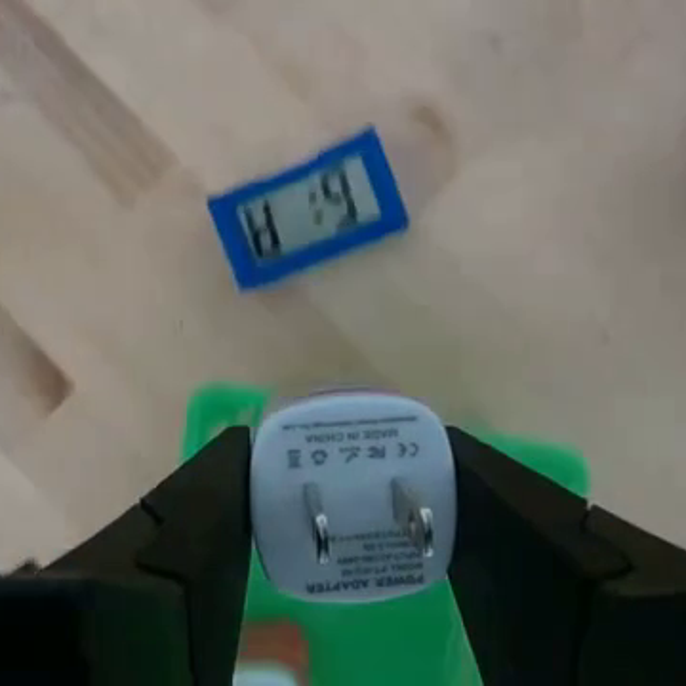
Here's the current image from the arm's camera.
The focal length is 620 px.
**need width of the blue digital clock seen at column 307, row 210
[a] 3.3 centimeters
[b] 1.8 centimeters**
a

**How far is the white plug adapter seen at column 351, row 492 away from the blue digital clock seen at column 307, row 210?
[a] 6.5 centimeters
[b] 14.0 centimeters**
b

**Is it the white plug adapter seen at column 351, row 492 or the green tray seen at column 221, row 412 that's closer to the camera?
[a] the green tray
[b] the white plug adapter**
b

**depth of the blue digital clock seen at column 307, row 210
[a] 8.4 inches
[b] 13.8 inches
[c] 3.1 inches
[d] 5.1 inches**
a

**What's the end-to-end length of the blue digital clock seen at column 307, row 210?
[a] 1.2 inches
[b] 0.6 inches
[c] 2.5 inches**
c

